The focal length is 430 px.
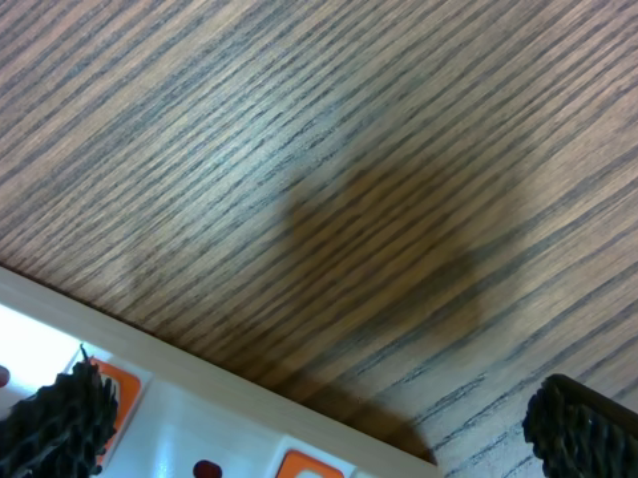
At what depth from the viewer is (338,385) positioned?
122 mm

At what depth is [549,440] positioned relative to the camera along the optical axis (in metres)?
0.090

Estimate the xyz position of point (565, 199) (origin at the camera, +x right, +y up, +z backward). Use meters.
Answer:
(0.066, 0.010, -0.112)

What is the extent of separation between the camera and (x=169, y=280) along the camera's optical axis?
121 millimetres

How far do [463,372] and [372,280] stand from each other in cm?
3.6

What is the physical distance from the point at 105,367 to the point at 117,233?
37 mm

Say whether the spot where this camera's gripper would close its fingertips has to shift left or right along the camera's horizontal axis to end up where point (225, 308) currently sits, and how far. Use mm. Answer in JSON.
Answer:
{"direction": "left", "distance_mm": 29}

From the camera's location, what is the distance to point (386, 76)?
11.2 centimetres

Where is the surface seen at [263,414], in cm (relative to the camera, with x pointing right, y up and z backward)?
(-1.4, -4.4, -10.7)

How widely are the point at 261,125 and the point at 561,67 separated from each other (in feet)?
0.261

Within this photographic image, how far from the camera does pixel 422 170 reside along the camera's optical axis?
0.114m

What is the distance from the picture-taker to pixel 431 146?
11.3cm

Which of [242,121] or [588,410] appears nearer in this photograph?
[588,410]

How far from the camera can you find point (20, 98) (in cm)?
11.8

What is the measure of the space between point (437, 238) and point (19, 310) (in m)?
0.106

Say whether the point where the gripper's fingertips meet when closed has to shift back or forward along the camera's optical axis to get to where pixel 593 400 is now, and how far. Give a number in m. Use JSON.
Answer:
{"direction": "back", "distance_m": 0.017}

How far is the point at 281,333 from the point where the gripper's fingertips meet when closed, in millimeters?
30

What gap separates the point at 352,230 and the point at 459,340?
0.042 m

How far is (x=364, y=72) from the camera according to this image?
0.112 meters

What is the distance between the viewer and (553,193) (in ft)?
0.368

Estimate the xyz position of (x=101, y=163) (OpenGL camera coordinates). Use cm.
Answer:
(-5.9, 2.1, -11.9)

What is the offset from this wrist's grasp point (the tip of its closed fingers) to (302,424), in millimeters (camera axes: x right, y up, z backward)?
(-7, -13, -16)

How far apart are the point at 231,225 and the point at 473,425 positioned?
0.289ft
